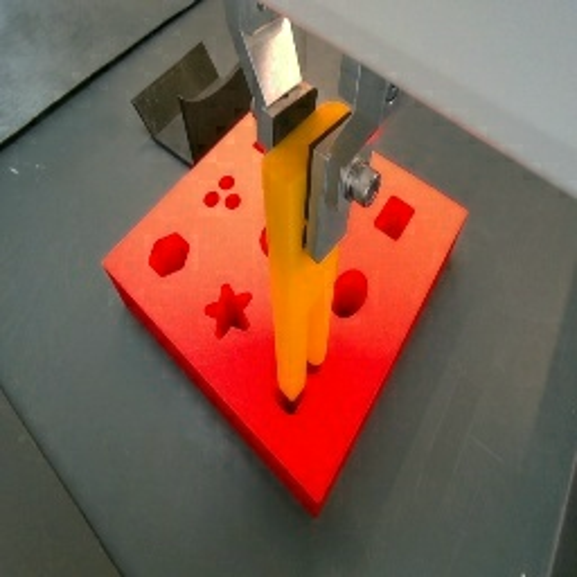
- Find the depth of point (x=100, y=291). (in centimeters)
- 34.8 cm
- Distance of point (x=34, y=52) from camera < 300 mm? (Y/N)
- N
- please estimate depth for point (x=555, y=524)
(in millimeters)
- 248 mm
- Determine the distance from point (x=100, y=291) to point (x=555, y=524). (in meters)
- 0.406 m
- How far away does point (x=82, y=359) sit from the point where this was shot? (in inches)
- 12.5 in
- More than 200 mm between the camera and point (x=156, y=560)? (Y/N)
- Y
